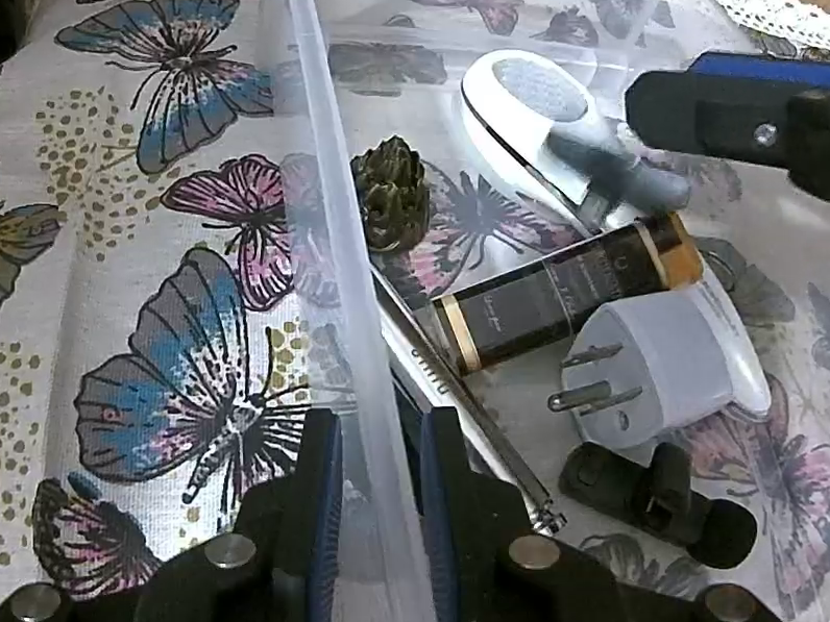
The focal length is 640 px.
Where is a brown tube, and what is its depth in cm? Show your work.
Pixel: (562, 294)
Opposite edges: (550, 255), (579, 328)
Apparent span = √((579 - 550)² + (328 - 255)²) = 79 px
Actual span ≈ 2.2 cm
Distance from the camera = focal length · actual span / apparent span = 640 · 2.2 / 79 = 17.8 cm
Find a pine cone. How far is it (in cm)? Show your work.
Pixel: (390, 190)
Opposite edges: (383, 141), (404, 252)
Apparent span = √((404 - 383)² + (252 - 141)²) = 113 px
Actual span ≈ 3.5 cm
Distance from the camera = focal length · actual span / apparent span = 640 · 3.5 / 113 = 19.8 cm
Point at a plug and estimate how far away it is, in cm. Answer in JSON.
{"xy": [656, 367], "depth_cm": 14.4}
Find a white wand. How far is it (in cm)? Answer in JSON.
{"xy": [526, 96], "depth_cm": 19.4}
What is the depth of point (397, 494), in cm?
8.9
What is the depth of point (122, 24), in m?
0.229
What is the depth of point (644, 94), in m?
0.141
